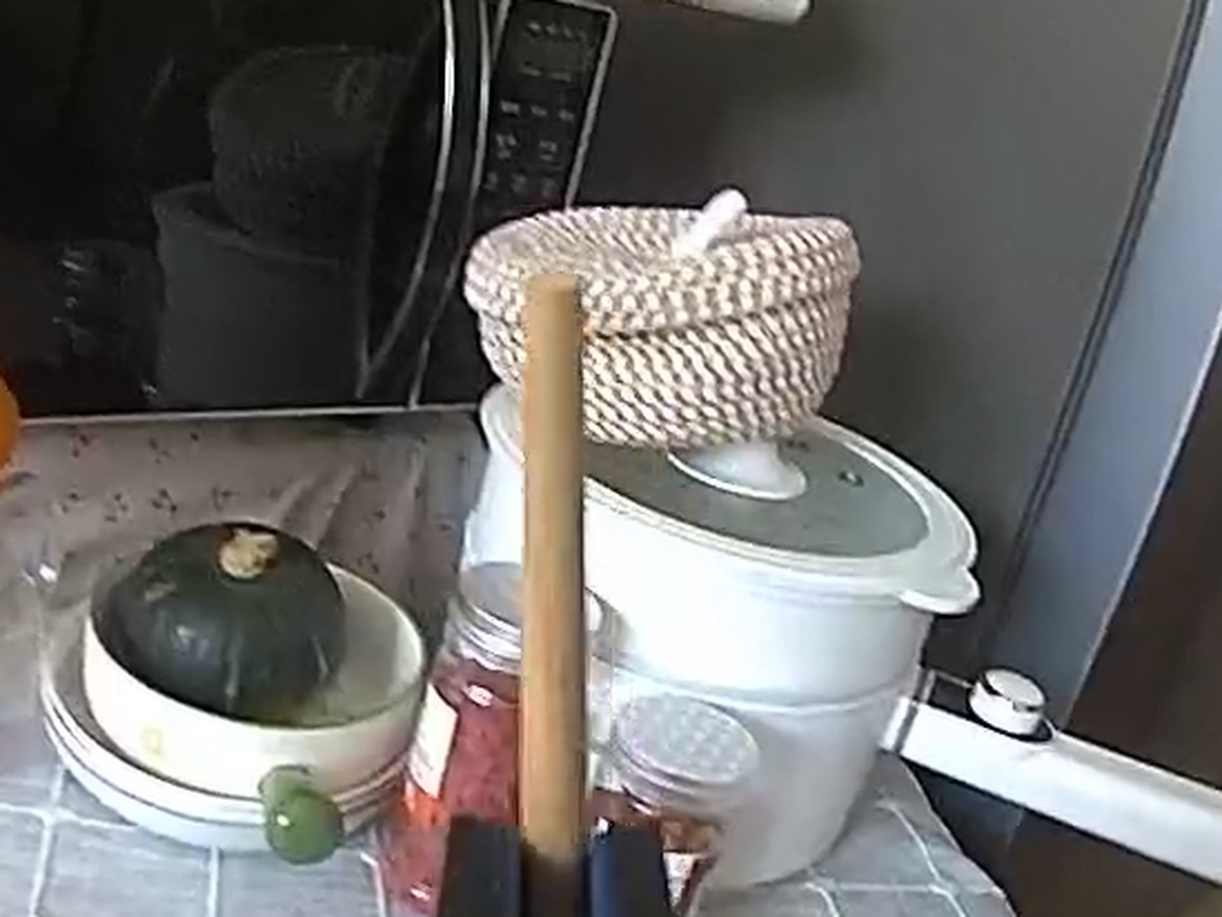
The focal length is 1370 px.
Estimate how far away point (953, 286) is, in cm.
77.5
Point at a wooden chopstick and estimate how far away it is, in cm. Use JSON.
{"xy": [550, 677], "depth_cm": 12.9}
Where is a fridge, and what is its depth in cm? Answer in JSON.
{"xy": [1169, 10], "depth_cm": 65.2}
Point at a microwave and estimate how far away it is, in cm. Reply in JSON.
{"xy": [168, 188], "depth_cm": 62.0}
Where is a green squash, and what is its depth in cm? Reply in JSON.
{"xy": [239, 633], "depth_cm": 55.5}
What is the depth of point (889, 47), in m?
0.794
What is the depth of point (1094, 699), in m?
0.751
